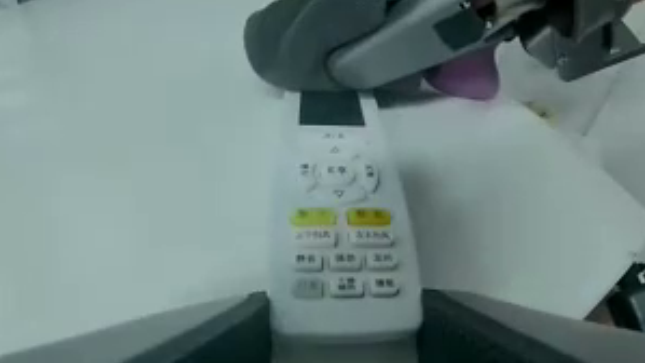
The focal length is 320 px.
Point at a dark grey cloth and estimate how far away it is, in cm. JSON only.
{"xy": [292, 37], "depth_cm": 16.2}
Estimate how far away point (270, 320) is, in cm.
8.8
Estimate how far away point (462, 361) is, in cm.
6.8
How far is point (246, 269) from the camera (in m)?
0.125
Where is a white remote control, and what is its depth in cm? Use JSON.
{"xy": [346, 271], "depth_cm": 9.9}
